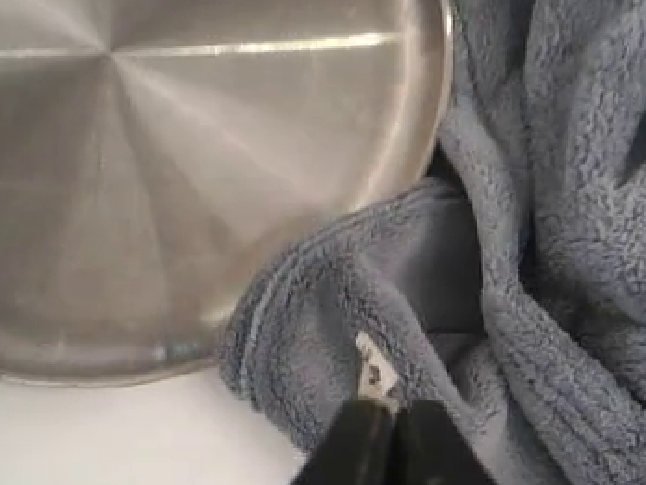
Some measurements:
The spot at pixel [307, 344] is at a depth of 0.301m.
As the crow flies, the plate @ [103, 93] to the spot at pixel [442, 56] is 0.129m.
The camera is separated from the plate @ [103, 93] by 0.352m.
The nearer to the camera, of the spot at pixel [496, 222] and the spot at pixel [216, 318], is the spot at pixel [496, 222].
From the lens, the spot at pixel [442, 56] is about 0.349m away.
